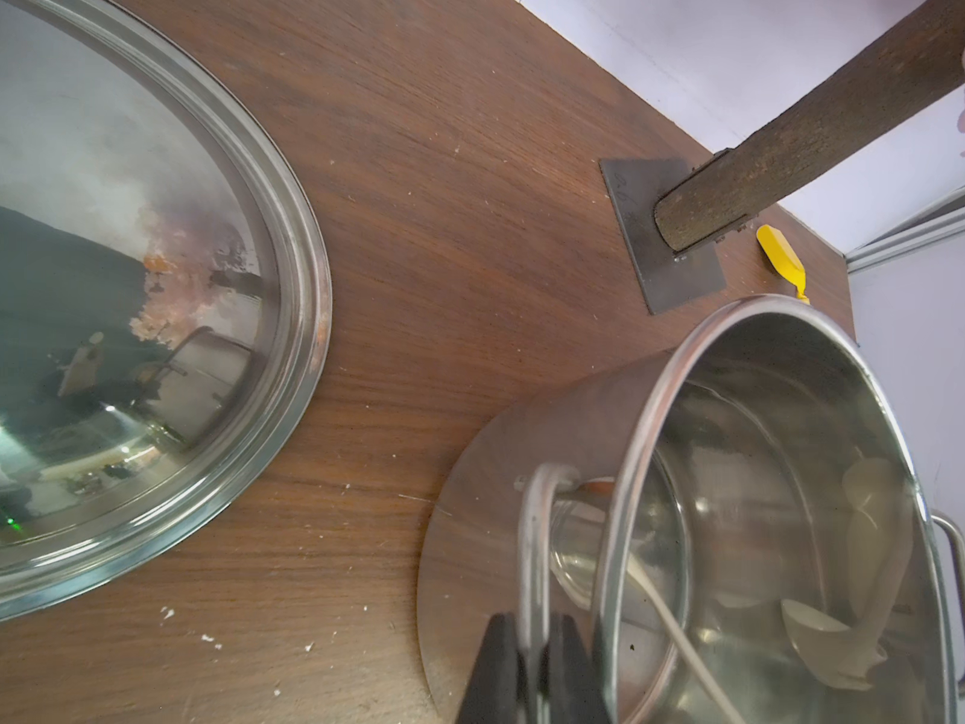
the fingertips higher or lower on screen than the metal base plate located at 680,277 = lower
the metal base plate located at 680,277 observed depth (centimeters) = 43.0
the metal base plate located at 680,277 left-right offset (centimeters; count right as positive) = +16.1
